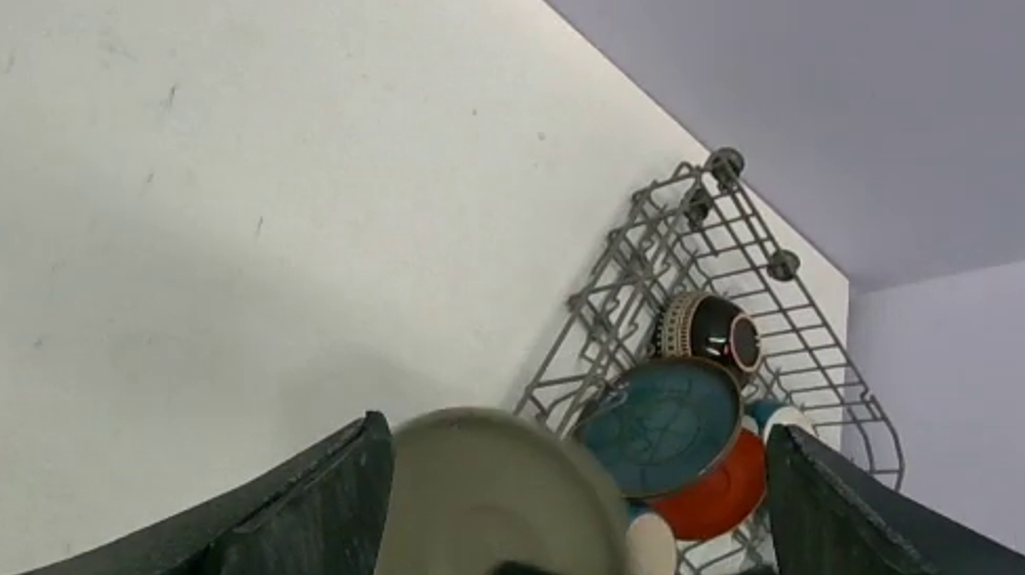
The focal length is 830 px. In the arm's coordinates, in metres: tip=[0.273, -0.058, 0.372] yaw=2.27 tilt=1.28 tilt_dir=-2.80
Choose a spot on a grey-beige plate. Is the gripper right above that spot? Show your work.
Grey-beige plate: pixel (490, 490)
Going straight down, the gripper lands at: (22, 489)
Offset right in the image: about 0.130 m
Offset up in the image: about 0.001 m
Image right, in the arm's axes = (cos(yaw), sin(yaw)) = (cos(2.27), sin(2.27)) = (-0.644, 0.765)
Image up, in the arm's axes = (-sin(yaw), cos(yaw)) = (-0.765, -0.644)
Move = offset right * image right + offset up * image up = 0.130 * (-0.644, 0.765) + 0.001 * (-0.765, -0.644) = (-0.084, 0.099) m
Target = tip + move = (0.273, -0.058) + (-0.084, 0.099) = (0.189, 0.041) m
Distance to move = sqrt((-0.084)^2 + 0.099^2) = 0.130 m
Lined up (within 0.02 m)? 0.130 >= 0.02, so no
